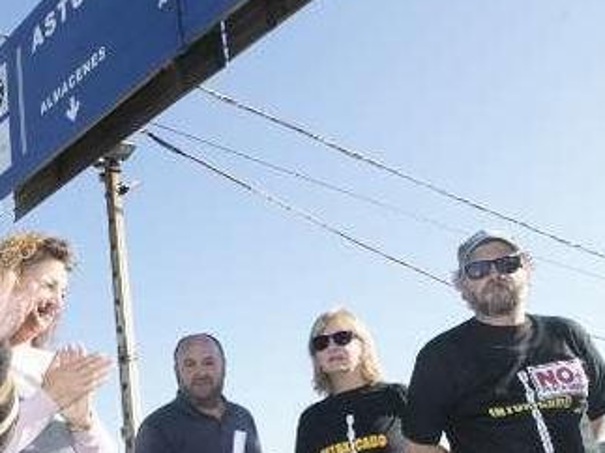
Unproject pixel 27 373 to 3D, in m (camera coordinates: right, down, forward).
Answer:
(-0.99, 0.53, 3.54)

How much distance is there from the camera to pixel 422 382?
3764 millimetres

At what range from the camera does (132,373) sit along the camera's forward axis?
585 inches

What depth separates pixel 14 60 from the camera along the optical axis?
725 cm

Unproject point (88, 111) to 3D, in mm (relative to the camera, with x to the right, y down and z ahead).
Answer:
(-1366, -736, 6318)

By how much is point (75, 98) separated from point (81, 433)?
11.4 feet

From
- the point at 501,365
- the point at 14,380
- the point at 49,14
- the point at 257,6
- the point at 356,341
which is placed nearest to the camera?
the point at 14,380

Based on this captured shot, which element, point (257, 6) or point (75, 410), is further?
point (257, 6)

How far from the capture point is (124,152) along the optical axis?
1412cm

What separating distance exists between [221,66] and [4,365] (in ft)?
10.6

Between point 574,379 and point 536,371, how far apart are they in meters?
0.14

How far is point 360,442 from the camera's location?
13.8 ft

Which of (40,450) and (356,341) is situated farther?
(356,341)

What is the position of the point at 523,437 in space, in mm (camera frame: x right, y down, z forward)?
(787, 751, 3551)

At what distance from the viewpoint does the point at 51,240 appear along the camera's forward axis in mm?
3376

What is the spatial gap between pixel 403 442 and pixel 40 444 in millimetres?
1539

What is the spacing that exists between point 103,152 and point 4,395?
4.19m

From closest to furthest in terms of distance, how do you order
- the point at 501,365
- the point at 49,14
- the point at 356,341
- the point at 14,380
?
the point at 14,380 → the point at 501,365 → the point at 356,341 → the point at 49,14

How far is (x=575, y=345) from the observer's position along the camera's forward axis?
385 centimetres

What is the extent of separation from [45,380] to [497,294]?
173 cm

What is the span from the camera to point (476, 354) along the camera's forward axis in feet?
12.2

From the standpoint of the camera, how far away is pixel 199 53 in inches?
225
